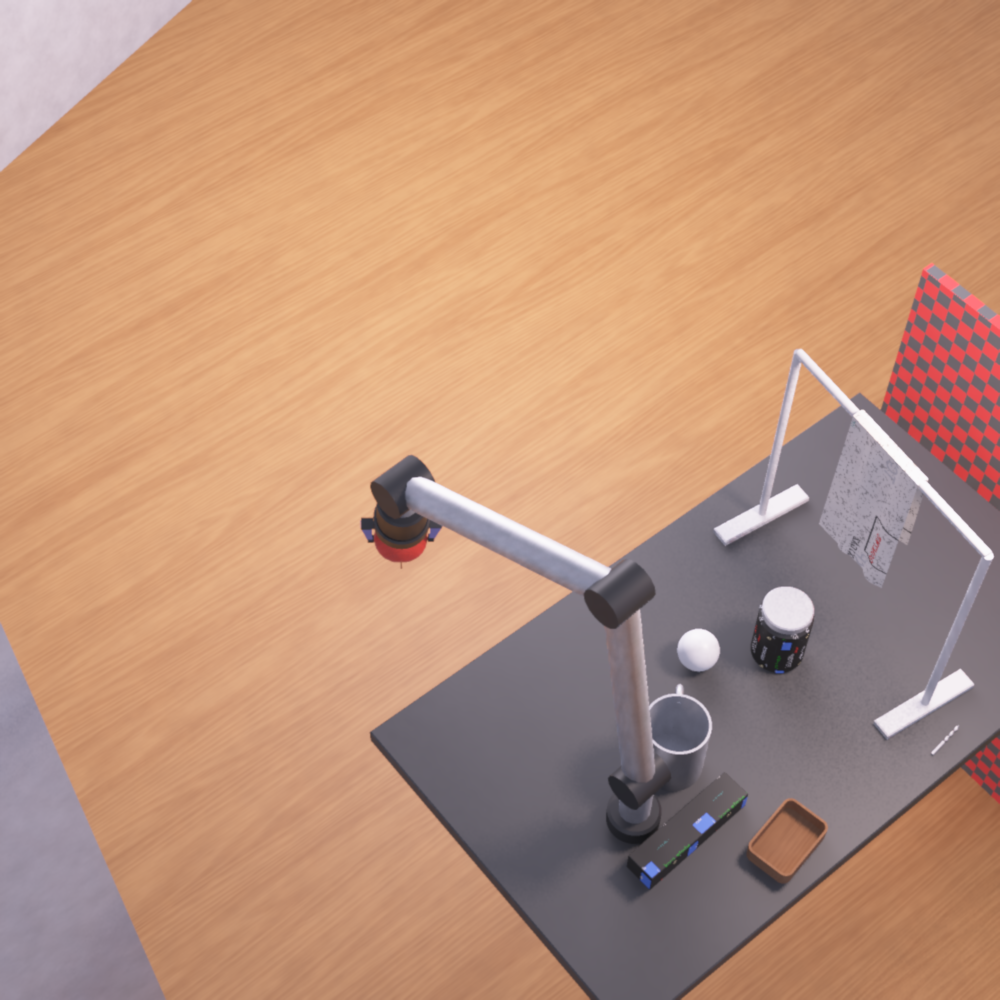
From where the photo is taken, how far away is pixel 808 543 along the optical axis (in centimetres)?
265.8

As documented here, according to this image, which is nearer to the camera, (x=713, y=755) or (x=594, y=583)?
(x=594, y=583)

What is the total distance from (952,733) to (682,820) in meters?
0.425

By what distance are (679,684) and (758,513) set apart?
379 millimetres

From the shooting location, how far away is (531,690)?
2.508 m

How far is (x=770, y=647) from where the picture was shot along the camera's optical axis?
247.3 cm

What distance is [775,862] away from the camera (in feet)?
7.725

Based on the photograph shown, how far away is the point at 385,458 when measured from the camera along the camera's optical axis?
3813 mm

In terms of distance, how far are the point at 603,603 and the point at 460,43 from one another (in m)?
2.941

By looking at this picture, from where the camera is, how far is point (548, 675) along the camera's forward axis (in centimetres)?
252.2

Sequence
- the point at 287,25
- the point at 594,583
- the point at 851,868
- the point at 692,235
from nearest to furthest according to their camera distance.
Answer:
1. the point at 594,583
2. the point at 851,868
3. the point at 692,235
4. the point at 287,25

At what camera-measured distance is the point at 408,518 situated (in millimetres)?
2248

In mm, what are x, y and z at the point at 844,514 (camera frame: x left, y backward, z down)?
(-480, -2425, 20)

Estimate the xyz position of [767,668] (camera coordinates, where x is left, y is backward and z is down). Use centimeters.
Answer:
(-38.7, -251.8, 24.4)

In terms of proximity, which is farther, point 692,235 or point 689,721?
point 692,235

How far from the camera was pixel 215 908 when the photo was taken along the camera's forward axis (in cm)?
321.5

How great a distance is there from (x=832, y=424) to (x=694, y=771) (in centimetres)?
69.1
